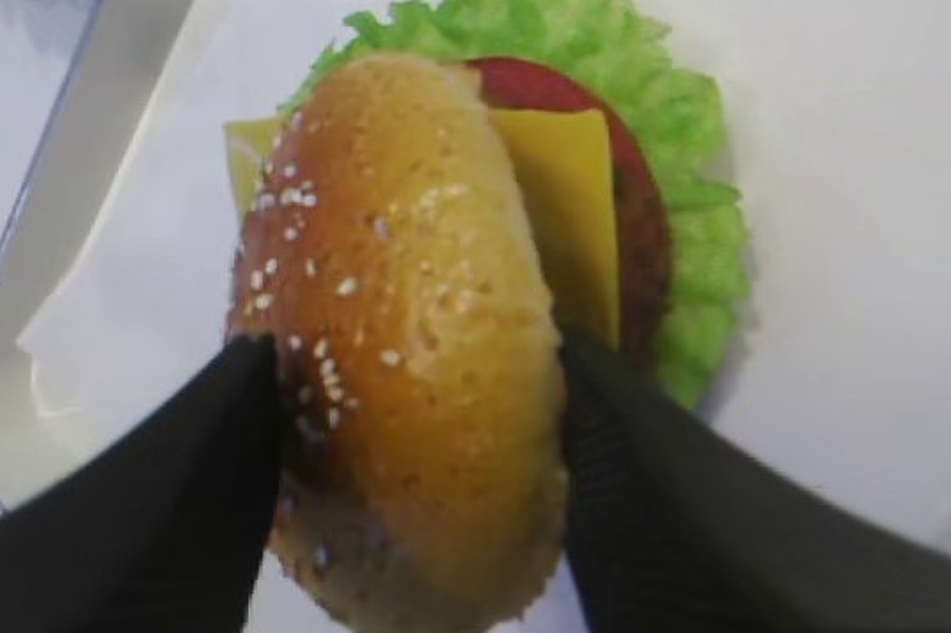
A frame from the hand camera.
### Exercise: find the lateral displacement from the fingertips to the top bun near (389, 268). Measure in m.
Left 0.003 m

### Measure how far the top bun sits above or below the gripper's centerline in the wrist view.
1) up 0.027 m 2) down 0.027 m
1

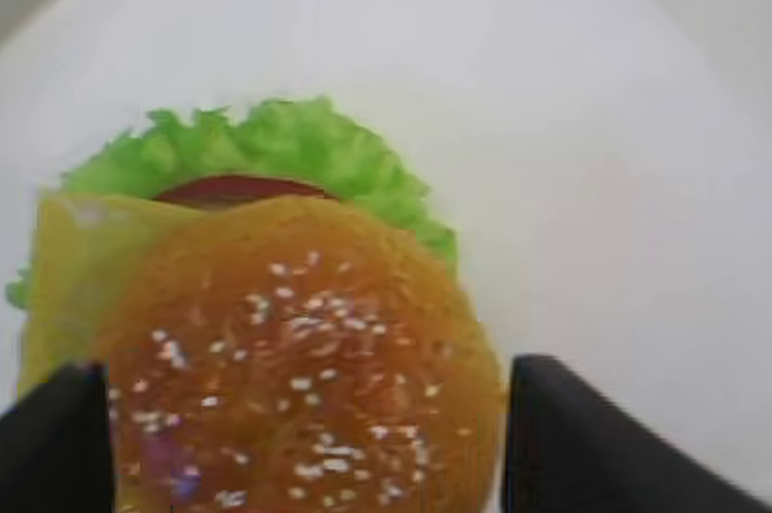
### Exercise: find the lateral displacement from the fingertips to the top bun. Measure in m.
Right 0.002 m

